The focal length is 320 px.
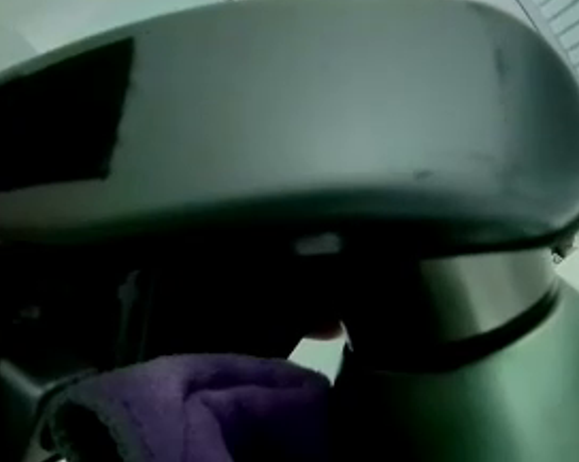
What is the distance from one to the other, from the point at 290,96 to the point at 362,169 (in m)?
0.01

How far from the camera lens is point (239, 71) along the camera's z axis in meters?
0.04

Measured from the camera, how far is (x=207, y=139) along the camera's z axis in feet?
0.13

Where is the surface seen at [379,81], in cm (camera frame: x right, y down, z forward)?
(1.2, -1.9, 4.2)

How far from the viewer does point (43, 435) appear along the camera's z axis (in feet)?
0.22

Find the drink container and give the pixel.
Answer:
(524, 403)

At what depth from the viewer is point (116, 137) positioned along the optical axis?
0.134ft

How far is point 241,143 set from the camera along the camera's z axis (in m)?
0.04

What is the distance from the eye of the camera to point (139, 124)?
0.04 meters

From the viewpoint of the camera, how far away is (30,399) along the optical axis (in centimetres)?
6.4

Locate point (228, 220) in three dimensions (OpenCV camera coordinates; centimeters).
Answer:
(-0.8, -0.1, 4.1)

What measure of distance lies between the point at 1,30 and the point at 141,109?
0.350 feet

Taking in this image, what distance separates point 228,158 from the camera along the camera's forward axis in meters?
0.04
